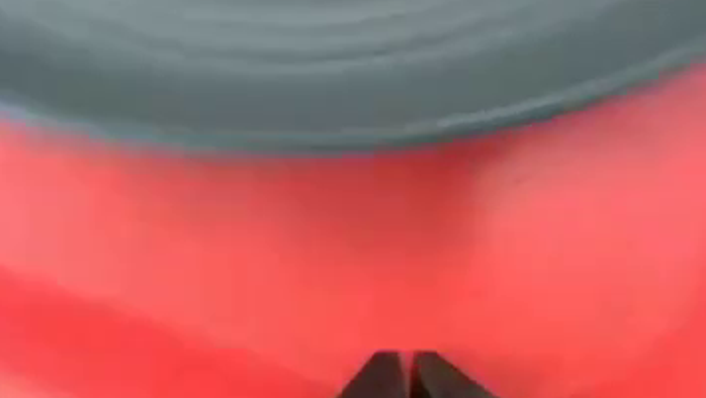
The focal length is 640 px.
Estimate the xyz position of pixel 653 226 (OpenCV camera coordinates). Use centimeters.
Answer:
(5.3, 0.5, 11.3)

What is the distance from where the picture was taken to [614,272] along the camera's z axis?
0.11m

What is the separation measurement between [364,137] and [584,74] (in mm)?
39

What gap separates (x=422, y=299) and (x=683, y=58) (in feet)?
0.20

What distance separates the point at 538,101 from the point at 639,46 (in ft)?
0.06

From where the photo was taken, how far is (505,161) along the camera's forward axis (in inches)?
4.48

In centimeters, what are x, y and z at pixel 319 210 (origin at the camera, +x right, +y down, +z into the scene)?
(-0.6, 0.2, 11.5)

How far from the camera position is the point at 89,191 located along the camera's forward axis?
0.12 meters

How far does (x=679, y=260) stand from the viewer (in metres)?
0.11

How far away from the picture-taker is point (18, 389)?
0.12m

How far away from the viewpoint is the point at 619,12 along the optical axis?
4.40 inches

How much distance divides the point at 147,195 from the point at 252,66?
0.03m

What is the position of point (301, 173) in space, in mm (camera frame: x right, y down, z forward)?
(-9, -4, 115)

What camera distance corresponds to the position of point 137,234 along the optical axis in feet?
0.38

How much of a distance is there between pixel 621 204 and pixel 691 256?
0.02 meters

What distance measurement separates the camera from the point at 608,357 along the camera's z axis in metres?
0.11

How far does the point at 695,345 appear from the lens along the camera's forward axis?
113 millimetres

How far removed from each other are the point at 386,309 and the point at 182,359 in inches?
1.52
